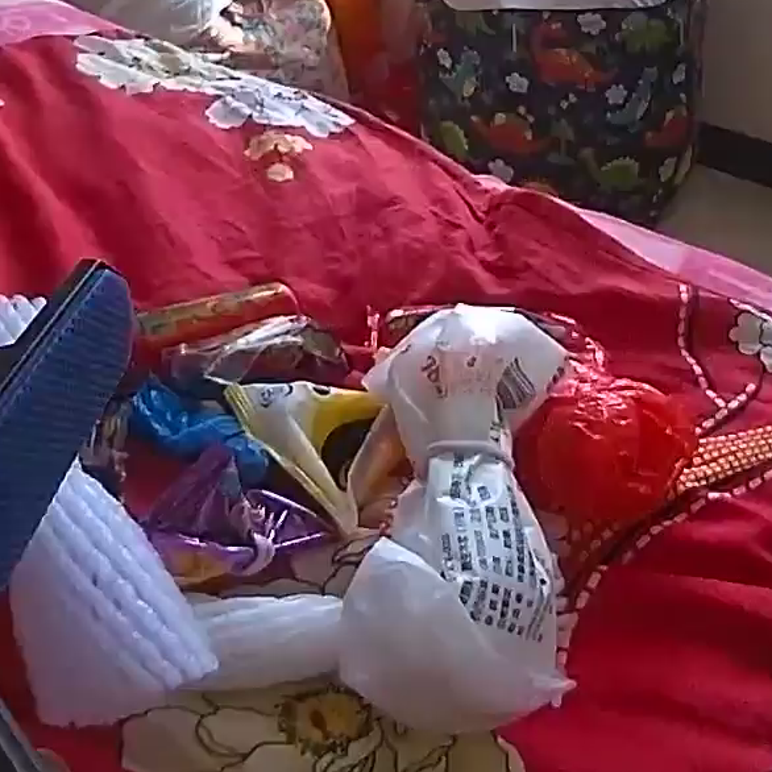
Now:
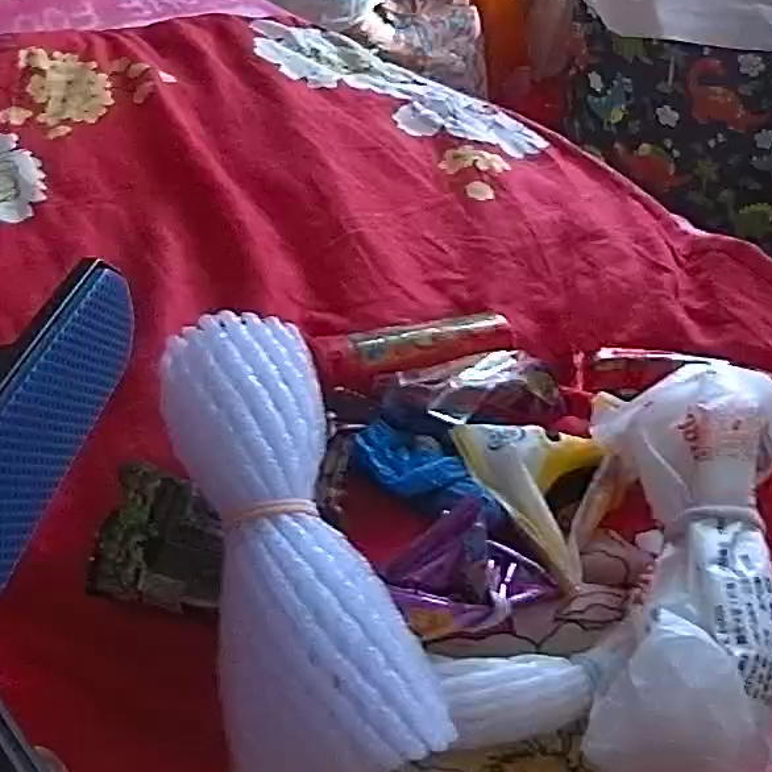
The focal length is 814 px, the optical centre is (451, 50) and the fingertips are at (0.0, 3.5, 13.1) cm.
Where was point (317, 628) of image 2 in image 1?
[74, 565]
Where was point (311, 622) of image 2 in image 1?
[68, 560]
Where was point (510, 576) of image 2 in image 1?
[281, 522]
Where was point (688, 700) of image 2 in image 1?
[413, 625]
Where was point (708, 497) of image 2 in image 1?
[447, 432]
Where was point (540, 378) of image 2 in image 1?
[320, 339]
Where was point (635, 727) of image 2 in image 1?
[372, 654]
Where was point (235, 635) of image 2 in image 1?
[20, 581]
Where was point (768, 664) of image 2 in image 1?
[502, 590]
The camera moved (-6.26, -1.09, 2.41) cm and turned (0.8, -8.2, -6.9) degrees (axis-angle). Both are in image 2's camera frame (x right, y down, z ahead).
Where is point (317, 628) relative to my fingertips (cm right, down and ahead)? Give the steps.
Match in image 1: (74, 565)
Lens distortion: too large to triangulate
Depth: about 16.3 cm
Right of the camera: about -3.3 cm
Down from the camera: about 14.4 cm
Offset = (right, down, depth) - fingertips = (-3.3, 14.4, 16.3) - (0.0, 3.5, 13.1) = (-3.3, 10.9, 3.2) cm
Would the fingertips close on that exact spot? no
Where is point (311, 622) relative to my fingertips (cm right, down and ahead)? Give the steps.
Match in image 1: (68, 560)
Lens distortion: too large to triangulate
Depth: about 16.4 cm
Right of the camera: about -3.5 cm
Down from the camera: about 14.3 cm
Offset = (right, down, depth) - fingertips = (-3.5, 14.3, 16.4) - (0.0, 3.5, 13.1) = (-3.5, 10.8, 3.3) cm
Would the fingertips close on that exact spot? no
